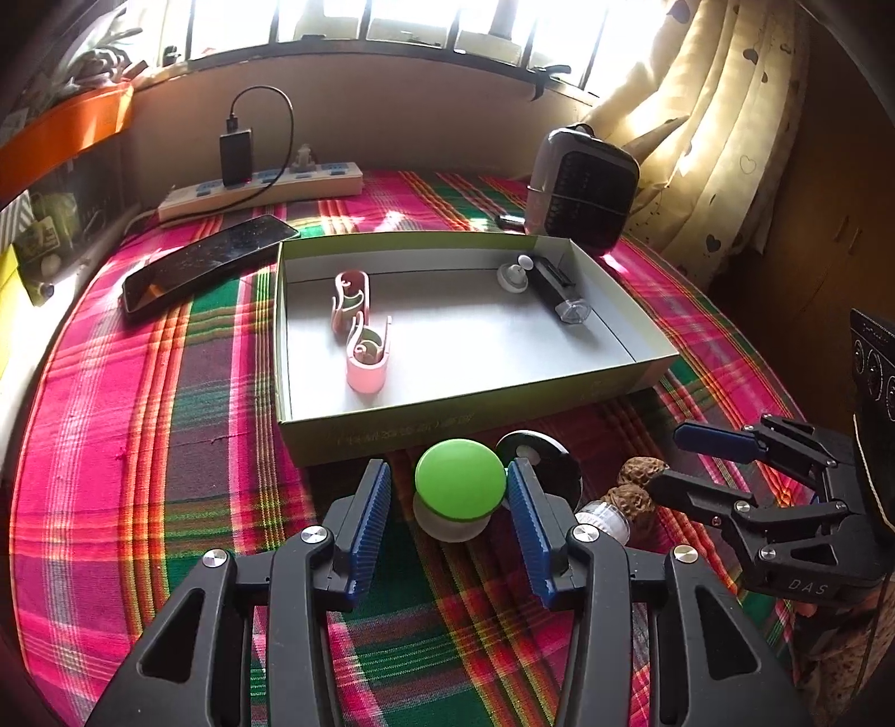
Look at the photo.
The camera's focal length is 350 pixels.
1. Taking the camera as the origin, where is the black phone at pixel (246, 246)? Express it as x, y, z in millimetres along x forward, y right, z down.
(233, -164, -110)
